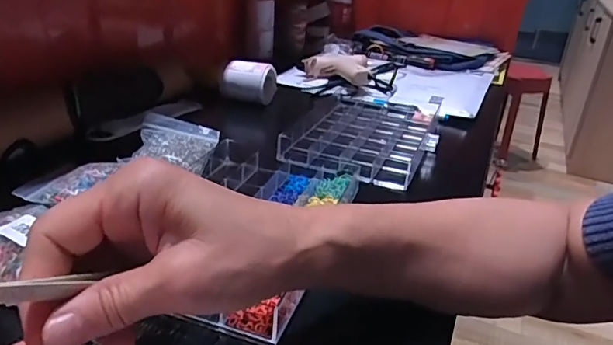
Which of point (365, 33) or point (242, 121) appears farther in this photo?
point (365, 33)

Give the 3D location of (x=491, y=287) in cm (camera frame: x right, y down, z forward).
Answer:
(11.4, 7.1, 29.5)

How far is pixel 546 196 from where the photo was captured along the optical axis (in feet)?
6.364

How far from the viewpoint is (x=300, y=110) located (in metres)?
0.641

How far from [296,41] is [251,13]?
0.093 m

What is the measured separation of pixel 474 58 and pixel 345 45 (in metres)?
0.232

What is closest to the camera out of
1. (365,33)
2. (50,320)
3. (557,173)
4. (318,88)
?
(50,320)

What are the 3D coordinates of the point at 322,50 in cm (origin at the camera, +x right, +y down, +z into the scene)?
(3.0, -23.2, 90.7)

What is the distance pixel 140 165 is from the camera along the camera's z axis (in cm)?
21.1

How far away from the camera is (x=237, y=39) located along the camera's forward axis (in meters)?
0.907

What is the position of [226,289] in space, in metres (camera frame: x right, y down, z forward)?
(-0.034, 0.050, 0.206)

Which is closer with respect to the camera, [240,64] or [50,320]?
[50,320]

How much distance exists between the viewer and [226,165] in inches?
19.03

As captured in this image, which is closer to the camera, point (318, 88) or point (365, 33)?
point (318, 88)

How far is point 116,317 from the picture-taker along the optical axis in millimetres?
201

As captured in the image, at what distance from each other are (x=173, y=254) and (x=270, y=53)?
744mm

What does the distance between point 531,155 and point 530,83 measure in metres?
0.392

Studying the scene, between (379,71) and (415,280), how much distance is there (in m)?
0.509

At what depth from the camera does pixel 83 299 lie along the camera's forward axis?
0.201 m

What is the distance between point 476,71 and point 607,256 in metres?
0.550

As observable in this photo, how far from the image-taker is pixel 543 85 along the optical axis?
2017 mm

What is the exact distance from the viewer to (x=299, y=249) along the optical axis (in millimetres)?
225

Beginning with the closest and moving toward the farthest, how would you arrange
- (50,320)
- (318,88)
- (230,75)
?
(50,320)
(230,75)
(318,88)
